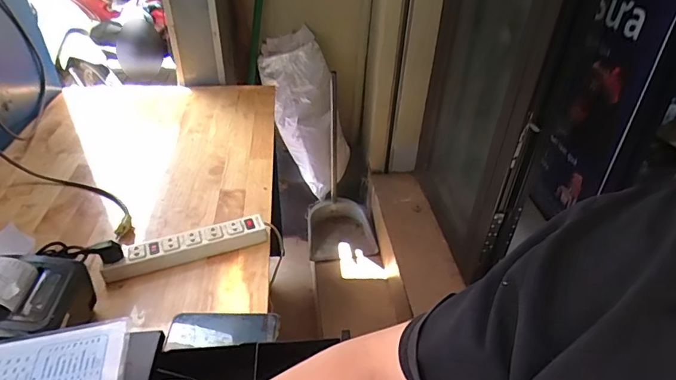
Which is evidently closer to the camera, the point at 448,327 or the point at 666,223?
the point at 666,223

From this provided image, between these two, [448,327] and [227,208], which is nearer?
[448,327]

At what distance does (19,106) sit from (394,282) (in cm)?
127.9

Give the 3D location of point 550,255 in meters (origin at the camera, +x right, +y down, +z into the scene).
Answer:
(0.108, 0.033, 0.225)

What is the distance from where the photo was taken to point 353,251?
5.759 ft

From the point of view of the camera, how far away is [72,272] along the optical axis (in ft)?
2.18

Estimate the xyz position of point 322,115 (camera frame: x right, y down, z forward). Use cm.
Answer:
(-6.0, -28.3, 169.0)

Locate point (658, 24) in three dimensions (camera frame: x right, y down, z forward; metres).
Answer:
(0.700, -0.362, 0.970)

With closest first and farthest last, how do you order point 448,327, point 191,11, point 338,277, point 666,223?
point 666,223 < point 448,327 < point 191,11 < point 338,277

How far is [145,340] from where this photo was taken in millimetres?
564

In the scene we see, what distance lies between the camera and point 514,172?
1231mm

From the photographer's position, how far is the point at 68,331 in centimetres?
57.9

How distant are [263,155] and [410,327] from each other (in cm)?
82.4

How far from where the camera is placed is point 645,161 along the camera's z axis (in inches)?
47.74

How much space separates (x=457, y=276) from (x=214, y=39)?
1101mm

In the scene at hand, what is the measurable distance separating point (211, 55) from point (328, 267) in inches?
32.98

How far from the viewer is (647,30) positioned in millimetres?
1009

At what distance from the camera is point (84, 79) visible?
2512 millimetres

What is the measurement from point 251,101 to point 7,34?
66.0 cm

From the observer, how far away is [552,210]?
4.317ft

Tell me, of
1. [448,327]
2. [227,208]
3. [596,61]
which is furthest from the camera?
[596,61]

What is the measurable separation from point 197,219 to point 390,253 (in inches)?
34.54

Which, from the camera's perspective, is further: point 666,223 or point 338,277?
point 338,277
